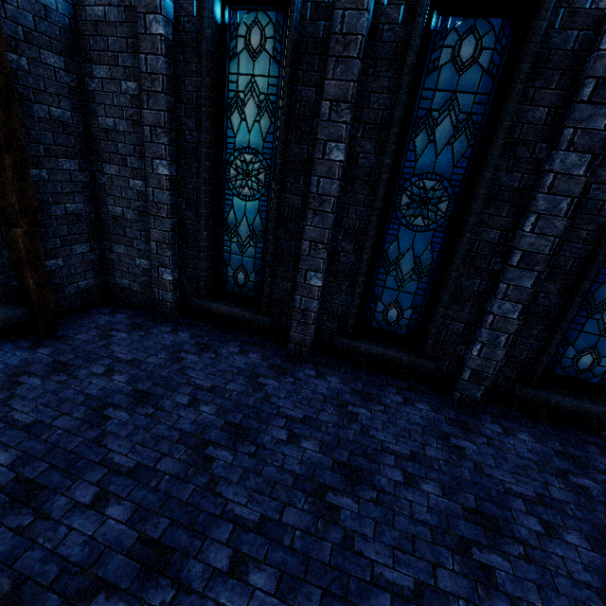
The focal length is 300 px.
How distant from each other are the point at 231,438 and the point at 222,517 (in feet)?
3.12

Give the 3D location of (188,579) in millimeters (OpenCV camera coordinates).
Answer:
(-946, 2288, 2512)

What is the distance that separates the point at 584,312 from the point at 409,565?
436cm

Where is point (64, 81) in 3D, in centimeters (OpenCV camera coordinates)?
(-389, -361, 495)

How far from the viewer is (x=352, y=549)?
2.88 metres

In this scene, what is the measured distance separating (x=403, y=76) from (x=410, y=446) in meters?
4.92

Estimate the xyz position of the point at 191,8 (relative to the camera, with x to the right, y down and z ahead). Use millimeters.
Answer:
(-1654, -4370, 4504)

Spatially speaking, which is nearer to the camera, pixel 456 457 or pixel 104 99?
pixel 456 457

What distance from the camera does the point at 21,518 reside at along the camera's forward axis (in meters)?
2.74

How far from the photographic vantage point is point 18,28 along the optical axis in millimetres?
4254

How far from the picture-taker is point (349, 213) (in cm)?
484

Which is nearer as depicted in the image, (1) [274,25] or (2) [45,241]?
(1) [274,25]

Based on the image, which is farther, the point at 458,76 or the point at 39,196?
the point at 39,196

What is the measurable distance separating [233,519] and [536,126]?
5.74 meters

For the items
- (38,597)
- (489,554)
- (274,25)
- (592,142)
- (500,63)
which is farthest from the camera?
(274,25)

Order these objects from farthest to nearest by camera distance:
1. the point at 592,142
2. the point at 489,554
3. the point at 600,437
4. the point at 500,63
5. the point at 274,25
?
the point at 600,437 → the point at 274,25 → the point at 500,63 → the point at 592,142 → the point at 489,554

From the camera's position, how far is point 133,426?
3.81 meters

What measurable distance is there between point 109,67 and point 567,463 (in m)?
9.22

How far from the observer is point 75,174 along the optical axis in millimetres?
5461

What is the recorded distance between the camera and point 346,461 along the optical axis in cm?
377

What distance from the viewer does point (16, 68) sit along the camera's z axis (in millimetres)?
4336

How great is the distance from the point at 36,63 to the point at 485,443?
868 cm

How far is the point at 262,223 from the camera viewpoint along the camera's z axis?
558cm
